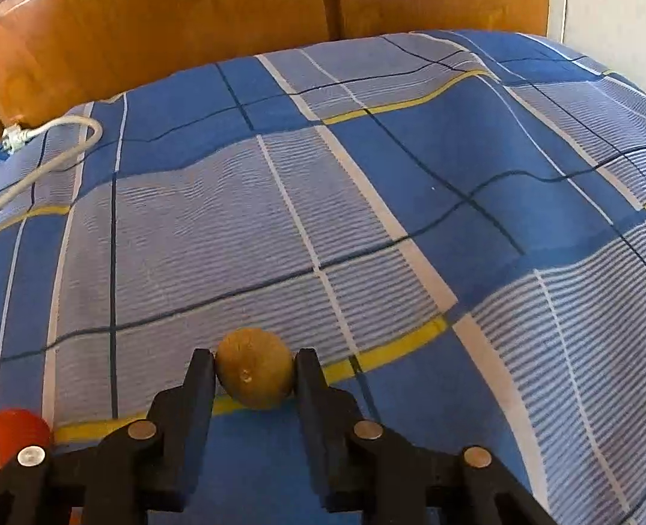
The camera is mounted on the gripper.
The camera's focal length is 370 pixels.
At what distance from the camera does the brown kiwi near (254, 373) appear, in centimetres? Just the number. 10.8
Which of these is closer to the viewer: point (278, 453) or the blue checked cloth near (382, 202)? point (278, 453)
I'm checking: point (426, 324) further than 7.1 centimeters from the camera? Yes.
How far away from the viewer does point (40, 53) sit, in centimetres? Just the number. 24.1
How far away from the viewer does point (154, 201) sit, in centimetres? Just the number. 19.3
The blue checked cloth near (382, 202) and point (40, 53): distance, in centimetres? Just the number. 35.4
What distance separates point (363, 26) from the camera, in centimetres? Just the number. 35.9
